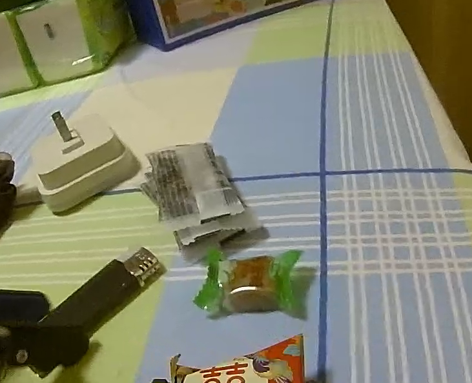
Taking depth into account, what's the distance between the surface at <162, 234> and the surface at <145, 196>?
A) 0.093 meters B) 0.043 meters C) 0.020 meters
B
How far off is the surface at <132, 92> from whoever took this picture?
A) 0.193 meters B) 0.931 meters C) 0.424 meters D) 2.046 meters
C
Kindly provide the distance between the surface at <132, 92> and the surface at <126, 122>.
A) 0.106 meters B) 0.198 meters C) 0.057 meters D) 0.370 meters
C
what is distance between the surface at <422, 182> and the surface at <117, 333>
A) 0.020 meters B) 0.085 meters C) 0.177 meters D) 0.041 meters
C
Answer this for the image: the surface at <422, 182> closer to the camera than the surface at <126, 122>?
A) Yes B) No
A
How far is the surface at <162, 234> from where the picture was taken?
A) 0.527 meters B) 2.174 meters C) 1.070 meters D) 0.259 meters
D
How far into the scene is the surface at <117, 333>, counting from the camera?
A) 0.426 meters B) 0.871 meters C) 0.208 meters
C
